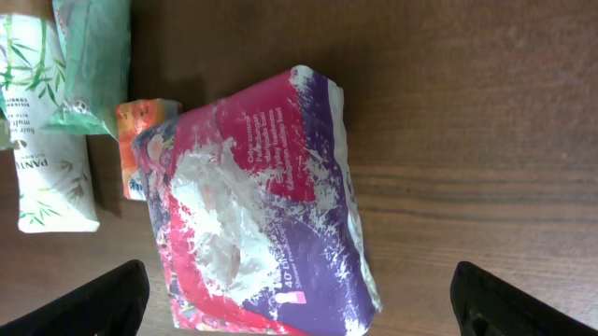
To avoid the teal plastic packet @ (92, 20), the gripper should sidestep right.
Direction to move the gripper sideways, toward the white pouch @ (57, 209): left.
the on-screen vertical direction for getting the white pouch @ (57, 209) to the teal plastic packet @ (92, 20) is up
